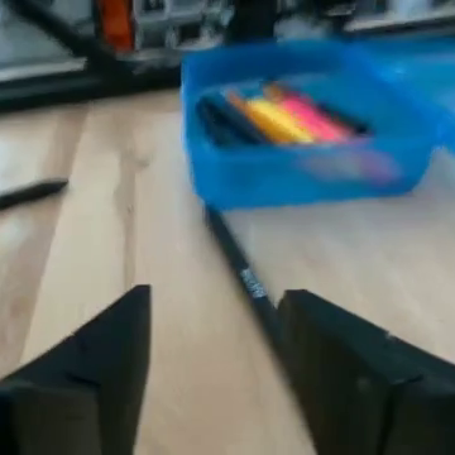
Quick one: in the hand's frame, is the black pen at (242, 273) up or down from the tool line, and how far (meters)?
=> Down by 0.031m.
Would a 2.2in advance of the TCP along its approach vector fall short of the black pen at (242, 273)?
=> Yes.
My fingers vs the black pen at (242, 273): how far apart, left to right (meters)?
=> Right by 0.021m.
